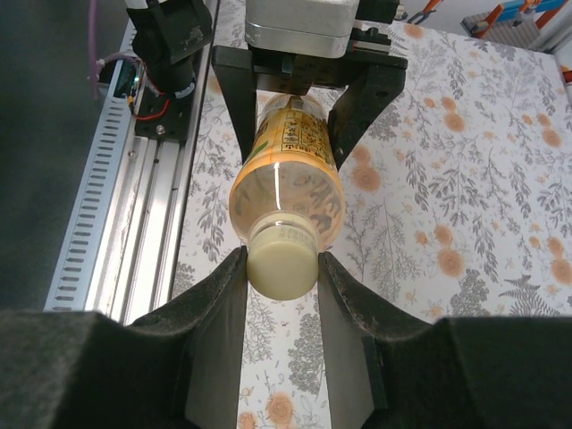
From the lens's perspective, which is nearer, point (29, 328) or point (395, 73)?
point (29, 328)

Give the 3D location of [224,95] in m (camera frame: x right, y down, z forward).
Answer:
(-0.038, -0.071, 0.210)

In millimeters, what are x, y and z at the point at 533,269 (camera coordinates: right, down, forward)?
(375, 86, 532)

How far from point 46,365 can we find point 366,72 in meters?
0.192

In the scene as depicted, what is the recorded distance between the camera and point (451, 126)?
61.1 centimetres

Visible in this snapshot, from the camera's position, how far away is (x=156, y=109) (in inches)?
19.47

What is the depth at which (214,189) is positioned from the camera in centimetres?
47.8

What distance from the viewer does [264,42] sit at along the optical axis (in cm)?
14.0

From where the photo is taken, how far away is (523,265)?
1.741 ft

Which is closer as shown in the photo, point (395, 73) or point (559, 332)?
point (559, 332)

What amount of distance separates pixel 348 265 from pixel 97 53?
1.589ft

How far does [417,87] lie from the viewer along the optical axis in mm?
632

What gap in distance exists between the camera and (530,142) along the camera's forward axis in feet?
2.085

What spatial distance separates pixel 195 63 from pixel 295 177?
46.1 centimetres

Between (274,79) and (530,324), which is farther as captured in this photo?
(274,79)

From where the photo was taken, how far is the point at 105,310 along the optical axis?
395 mm

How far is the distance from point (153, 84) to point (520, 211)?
0.603 meters
